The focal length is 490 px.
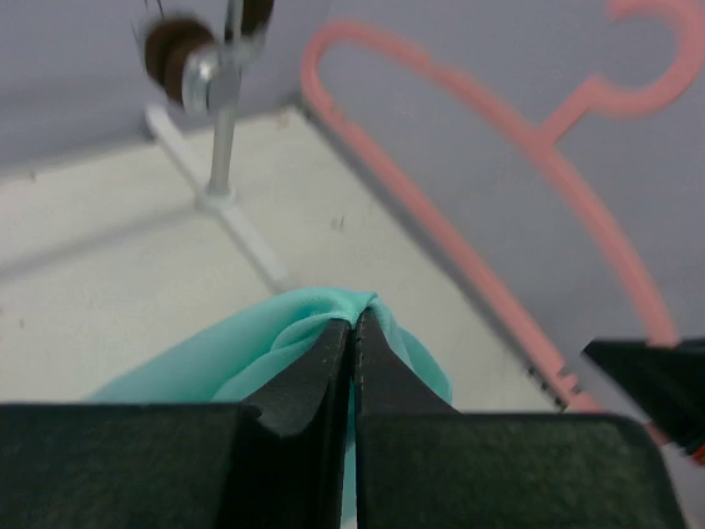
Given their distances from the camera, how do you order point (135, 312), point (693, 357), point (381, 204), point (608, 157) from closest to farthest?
point (693, 357) → point (608, 157) → point (135, 312) → point (381, 204)

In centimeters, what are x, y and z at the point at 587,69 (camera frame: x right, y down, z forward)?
(28.4, -23.6, 57.4)

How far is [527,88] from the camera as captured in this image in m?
0.635

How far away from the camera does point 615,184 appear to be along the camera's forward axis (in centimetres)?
59.5

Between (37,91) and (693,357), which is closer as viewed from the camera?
(693,357)

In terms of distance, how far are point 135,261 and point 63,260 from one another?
0.084 meters

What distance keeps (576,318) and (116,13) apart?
74.0cm

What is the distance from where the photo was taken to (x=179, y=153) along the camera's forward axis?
2.569 ft

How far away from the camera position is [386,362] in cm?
10.1

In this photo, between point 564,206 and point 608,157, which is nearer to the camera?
point 608,157

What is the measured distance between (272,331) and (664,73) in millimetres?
562

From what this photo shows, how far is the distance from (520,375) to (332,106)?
0.578m

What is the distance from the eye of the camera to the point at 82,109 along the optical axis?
69.1 cm

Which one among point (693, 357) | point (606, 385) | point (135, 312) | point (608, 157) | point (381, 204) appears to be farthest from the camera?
point (381, 204)

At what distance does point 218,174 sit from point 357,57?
13.25 inches

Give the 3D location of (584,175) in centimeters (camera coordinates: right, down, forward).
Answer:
(30.3, -11.6, 62.0)

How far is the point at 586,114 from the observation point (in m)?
0.594

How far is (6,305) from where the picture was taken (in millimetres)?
591

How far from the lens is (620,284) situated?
635 millimetres

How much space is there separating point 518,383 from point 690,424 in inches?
18.78

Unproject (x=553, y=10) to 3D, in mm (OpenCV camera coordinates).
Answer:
(244, -309, 578)

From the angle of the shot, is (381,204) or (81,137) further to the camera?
(381,204)

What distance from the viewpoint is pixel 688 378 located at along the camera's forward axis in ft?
1.002
